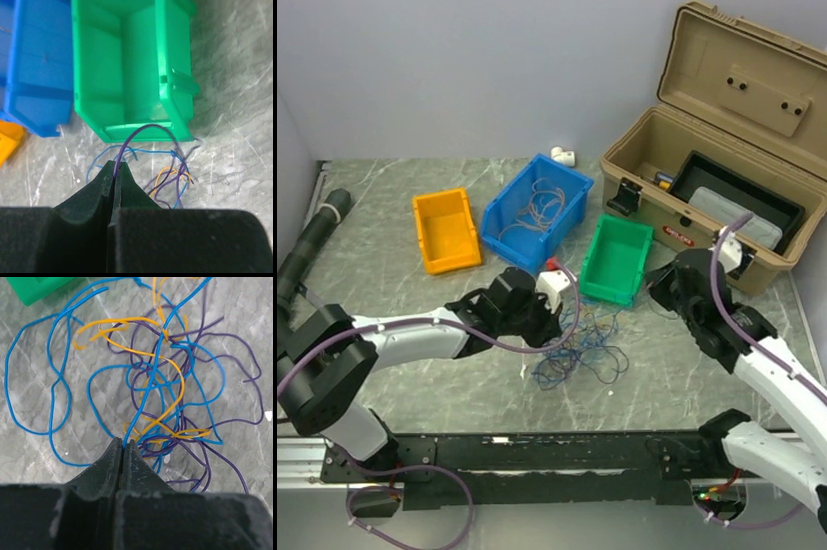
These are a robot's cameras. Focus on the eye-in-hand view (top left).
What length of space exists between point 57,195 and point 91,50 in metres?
0.263

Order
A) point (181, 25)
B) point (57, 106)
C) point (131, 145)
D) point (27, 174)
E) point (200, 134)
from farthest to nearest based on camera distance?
point (27, 174) → point (57, 106) → point (131, 145) → point (200, 134) → point (181, 25)

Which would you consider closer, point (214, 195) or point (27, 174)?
point (214, 195)

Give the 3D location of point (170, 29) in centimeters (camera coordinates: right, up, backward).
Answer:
(3.0, 9.6, -22.2)

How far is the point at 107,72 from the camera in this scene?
31.1cm

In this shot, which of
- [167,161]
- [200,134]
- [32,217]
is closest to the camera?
[32,217]

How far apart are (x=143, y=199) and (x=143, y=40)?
0.893 feet

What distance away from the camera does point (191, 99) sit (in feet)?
0.856

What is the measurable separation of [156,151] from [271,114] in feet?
0.440

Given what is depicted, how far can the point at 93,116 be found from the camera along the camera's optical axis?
0.951 ft

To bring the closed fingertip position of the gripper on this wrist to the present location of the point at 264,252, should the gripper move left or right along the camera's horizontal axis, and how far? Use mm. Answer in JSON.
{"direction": "right", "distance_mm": 28}

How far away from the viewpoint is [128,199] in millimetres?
86

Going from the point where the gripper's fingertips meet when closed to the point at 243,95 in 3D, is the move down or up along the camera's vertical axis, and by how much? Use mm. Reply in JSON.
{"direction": "up", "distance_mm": 60}

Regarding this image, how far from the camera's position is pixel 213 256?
30 millimetres

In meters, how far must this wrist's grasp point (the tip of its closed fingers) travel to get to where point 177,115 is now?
0.100

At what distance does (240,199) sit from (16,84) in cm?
29.4

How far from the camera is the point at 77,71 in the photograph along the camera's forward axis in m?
0.275

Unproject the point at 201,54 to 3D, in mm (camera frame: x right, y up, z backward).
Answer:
(72, 92, -277)

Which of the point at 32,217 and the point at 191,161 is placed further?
the point at 191,161

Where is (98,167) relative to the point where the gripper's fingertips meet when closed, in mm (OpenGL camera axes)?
(-46, -30, -222)

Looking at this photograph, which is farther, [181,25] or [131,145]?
[131,145]

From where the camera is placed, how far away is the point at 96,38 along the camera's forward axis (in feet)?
0.976

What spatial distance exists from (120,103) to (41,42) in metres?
0.134

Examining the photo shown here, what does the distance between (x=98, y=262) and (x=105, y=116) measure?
25.3cm

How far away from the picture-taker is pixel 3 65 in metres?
0.416

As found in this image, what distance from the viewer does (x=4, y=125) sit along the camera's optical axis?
45.1cm

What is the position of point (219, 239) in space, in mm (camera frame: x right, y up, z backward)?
(10, -13, -31)
